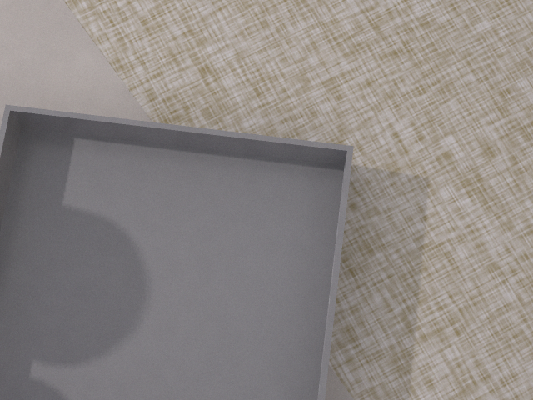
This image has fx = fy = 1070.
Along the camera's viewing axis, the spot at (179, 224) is 56 cm out.
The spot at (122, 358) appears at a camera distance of 54 cm.
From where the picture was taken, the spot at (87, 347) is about 54 cm away.
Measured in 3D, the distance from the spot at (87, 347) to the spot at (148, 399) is 4 cm.
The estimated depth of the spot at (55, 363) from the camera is 54 cm.
